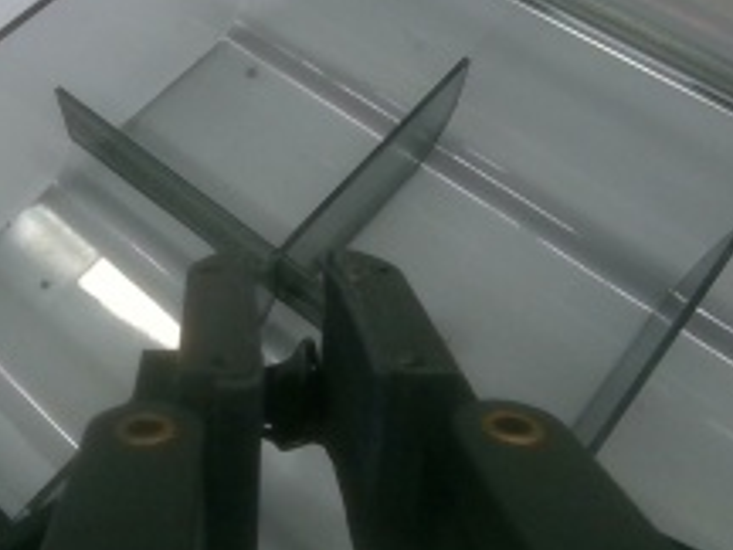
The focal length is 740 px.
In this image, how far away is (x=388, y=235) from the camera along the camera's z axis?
0.527ft

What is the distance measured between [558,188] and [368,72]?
0.051 m

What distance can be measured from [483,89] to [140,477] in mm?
141

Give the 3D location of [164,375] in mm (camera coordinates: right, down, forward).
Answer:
(-22, 11, 80)

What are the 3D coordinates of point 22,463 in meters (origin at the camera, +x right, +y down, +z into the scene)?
(-0.066, 0.037, 0.134)

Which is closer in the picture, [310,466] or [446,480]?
[446,480]

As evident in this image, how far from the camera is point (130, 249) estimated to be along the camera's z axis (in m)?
0.154

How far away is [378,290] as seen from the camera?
9.0 centimetres

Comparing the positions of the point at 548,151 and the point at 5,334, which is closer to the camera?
the point at 5,334

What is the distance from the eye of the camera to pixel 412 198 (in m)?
0.165

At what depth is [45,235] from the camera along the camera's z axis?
15.3cm

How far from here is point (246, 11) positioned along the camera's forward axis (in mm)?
179

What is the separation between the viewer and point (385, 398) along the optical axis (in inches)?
2.95

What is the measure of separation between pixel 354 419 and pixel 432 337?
0.012 metres

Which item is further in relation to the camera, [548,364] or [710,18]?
[710,18]

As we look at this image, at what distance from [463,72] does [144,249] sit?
0.250 feet

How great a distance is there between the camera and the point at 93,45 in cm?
14.2
